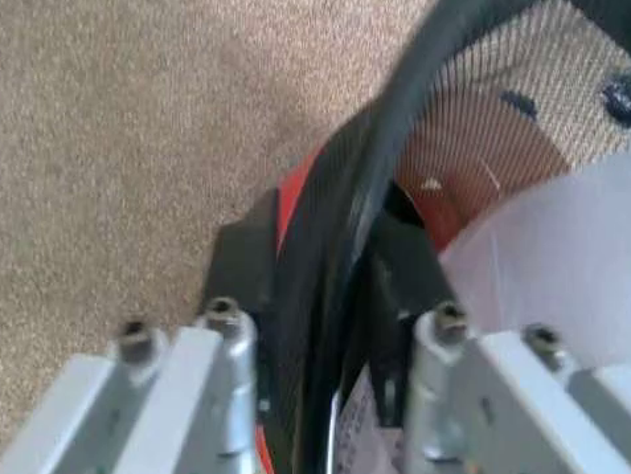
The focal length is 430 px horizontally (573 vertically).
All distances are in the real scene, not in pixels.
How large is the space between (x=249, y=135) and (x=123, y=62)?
0.10 meters

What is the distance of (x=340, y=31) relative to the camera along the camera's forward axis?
37.8 cm

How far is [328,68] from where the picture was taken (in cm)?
37.3

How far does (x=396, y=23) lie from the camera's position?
39.9cm

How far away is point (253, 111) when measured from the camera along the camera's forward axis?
348mm

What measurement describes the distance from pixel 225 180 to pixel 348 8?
0.16 metres

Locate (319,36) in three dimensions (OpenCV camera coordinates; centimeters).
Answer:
(0.3, -13.1, 37.1)

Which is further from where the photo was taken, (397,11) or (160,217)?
(397,11)

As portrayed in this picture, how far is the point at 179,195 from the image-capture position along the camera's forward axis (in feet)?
1.06

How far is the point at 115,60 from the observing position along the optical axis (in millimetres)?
310

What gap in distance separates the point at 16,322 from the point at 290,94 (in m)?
0.24

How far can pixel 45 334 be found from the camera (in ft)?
0.94

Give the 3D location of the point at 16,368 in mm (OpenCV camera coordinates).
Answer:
(-205, 68, 279)

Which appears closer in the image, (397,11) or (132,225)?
(132,225)

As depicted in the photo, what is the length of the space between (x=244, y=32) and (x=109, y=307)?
7.64 inches

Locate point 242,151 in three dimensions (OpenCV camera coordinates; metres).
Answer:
(-0.059, -0.052, 0.344)

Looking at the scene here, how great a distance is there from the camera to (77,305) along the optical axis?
0.29 meters

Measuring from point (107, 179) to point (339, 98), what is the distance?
197 millimetres

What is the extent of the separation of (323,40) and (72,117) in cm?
20.9

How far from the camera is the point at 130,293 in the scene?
12.13 inches
